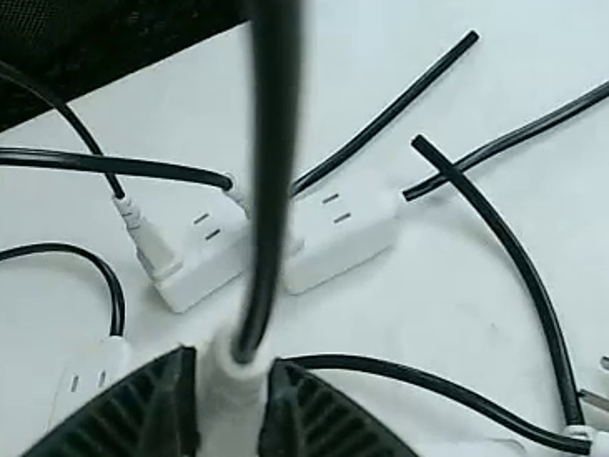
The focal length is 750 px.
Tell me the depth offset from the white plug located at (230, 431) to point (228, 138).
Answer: 23.9 cm.
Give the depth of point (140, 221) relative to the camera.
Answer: 29.0 cm.
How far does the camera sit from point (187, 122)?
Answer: 38.3 cm.
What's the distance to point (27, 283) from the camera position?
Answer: 34.5 cm.
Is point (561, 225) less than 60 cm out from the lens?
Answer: Yes.
